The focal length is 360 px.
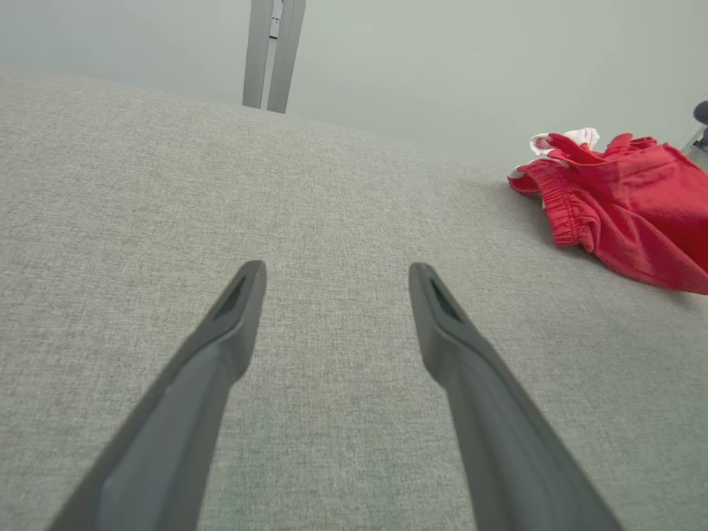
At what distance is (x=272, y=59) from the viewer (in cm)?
59.2

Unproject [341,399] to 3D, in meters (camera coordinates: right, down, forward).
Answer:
(-0.006, 0.060, 0.163)

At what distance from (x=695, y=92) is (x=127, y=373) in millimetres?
1146

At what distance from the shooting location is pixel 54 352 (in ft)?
0.448

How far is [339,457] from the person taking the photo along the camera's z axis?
0.148 meters

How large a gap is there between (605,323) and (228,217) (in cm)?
26.5

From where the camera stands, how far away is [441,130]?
74.8 centimetres

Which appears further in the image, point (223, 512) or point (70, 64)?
point (70, 64)

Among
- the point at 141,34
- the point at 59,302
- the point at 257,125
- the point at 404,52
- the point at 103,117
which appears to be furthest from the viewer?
the point at 404,52

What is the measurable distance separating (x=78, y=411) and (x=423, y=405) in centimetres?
14.5

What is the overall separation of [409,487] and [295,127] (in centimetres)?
31.5

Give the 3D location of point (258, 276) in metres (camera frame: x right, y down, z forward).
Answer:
(-0.026, 0.003, 0.095)

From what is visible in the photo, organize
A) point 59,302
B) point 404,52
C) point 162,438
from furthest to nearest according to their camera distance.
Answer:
point 404,52 > point 59,302 > point 162,438

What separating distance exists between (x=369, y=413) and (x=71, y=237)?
6.87 inches

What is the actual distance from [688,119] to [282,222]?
3.496 ft

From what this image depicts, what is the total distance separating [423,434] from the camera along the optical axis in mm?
165

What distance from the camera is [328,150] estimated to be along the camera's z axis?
0.325 meters

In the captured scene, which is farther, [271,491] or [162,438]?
[271,491]

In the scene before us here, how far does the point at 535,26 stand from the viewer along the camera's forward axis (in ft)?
2.093

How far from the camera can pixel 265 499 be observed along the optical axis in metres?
0.131

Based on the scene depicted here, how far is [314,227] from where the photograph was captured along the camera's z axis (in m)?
0.235

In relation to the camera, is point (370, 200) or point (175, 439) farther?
point (370, 200)

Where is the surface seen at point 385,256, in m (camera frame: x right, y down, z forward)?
(0.020, -0.006, 0.236)
